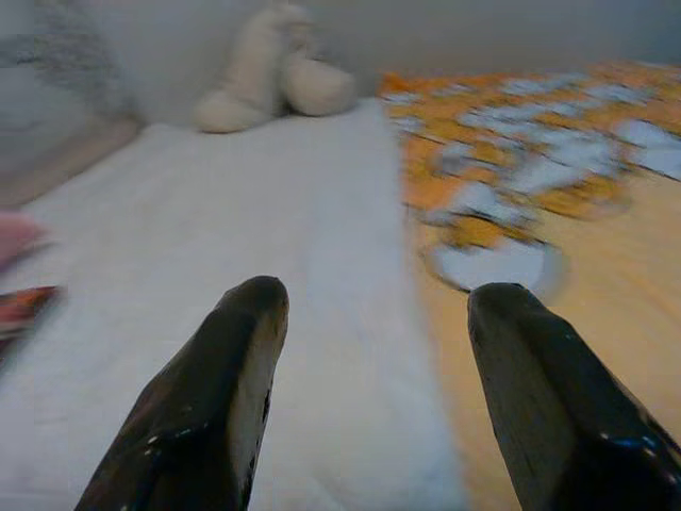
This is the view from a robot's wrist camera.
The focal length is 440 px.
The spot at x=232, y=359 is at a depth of 7 centimeters.
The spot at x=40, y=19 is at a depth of 110 centimeters.
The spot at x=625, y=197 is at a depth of 53 centimeters.
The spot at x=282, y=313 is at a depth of 10 centimeters.
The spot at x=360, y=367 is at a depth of 38 centimeters.
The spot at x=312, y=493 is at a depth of 32 centimeters.
